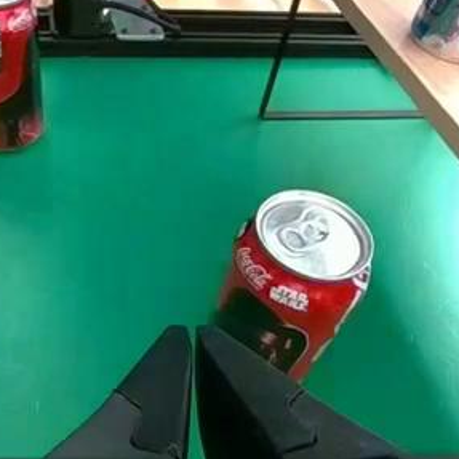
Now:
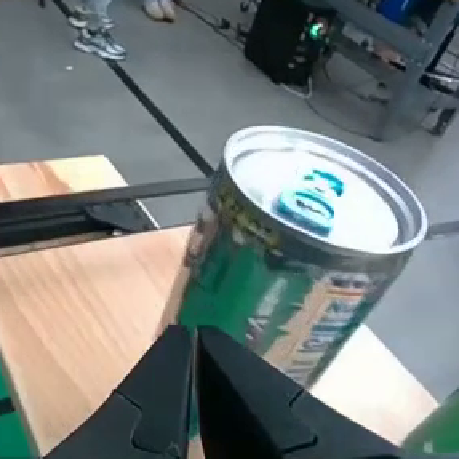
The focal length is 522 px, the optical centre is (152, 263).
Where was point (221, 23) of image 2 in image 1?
out of view
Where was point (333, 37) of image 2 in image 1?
out of view
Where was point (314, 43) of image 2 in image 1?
out of view
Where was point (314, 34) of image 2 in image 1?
out of view
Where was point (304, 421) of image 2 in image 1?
on the gripper
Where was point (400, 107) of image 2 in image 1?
out of view
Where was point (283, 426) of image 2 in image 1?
on the gripper
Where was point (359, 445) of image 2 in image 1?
on the gripper
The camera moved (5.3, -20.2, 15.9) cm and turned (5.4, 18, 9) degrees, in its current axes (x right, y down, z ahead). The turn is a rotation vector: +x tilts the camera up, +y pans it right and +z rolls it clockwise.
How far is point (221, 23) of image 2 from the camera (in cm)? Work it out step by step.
Match in image 1: out of view, so can't triangulate
Depth ≈ 367.3 cm
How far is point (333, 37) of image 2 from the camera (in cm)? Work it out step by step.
Match in image 1: out of view, so can't triangulate
Depth ≈ 329.3 cm
